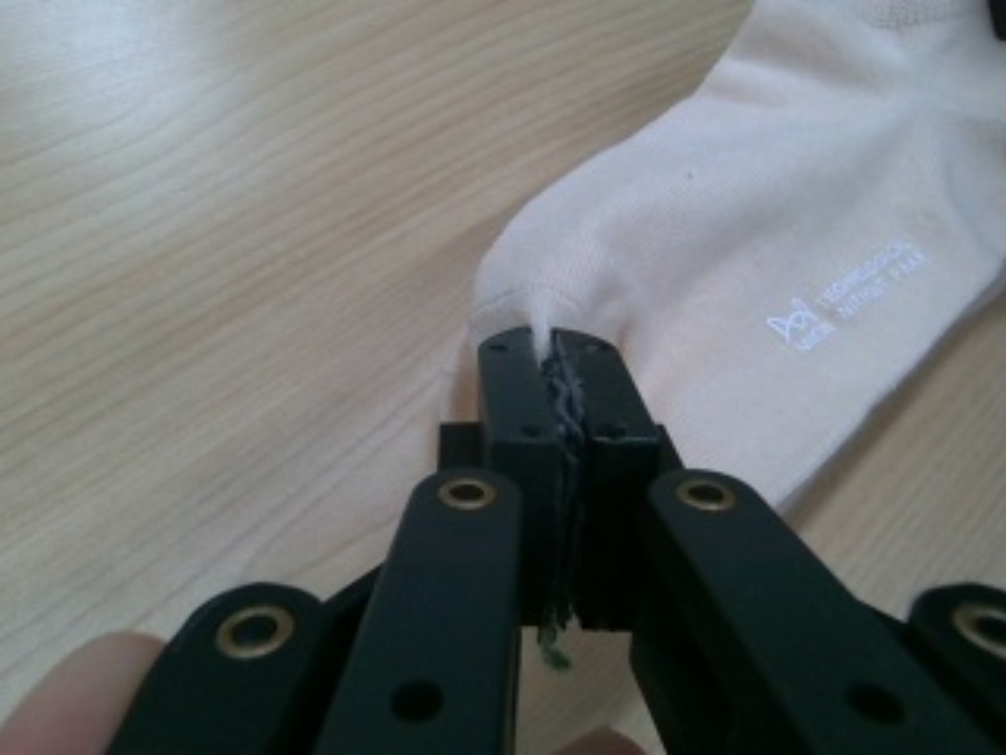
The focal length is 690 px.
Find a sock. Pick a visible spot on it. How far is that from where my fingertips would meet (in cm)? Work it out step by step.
Where the fingertips would meet: at (533, 423), depth ~ 11.4 cm
Sock: at (771, 243), depth ~ 15.8 cm
Ahead = object depth - fingertip depth = 15.8 - 11.4 = 4.4 cm
Right of the fingertips ~ 5.9 cm
Down from the fingertips ~ -3.9 cm
Straight-line distance = sqrt(ahead**2 + right**2 + down**2) = sqrt(4.4**2 + 5.9**2 + (-3.9)**2) = 8.3 cm
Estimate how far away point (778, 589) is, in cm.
6.1
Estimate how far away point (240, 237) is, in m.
0.17
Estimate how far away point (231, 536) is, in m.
0.14
